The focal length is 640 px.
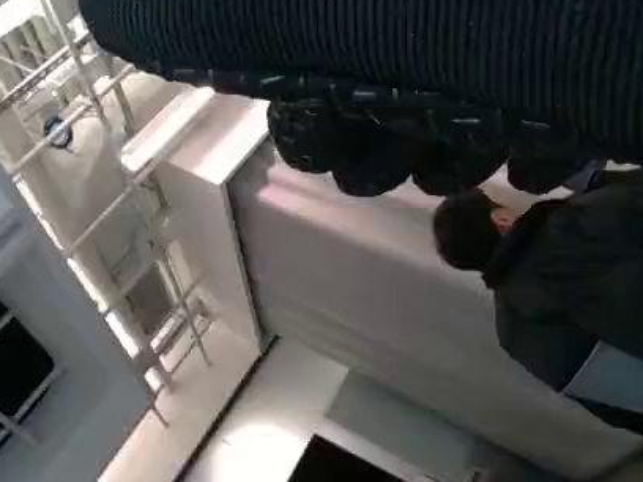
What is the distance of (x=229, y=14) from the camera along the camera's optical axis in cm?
7.2

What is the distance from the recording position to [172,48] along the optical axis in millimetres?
78

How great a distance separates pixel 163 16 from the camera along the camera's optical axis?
7.6 cm

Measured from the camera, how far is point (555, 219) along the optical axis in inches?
39.12

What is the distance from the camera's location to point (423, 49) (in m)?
0.063

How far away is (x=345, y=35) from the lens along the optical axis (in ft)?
0.217

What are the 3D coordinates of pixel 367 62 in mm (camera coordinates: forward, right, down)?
(66, 5, -19)

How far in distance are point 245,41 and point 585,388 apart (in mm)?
959

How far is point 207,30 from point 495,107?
0.034 m

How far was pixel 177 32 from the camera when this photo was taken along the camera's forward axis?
76 millimetres

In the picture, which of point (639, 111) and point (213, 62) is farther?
point (213, 62)

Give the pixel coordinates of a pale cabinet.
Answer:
[344,307]

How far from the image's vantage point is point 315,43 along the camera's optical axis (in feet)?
0.223

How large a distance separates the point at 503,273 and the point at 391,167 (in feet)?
3.236

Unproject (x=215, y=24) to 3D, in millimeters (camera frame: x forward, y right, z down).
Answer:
(73, -12, -24)

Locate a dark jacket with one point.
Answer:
(642,296)

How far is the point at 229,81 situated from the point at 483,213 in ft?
4.008
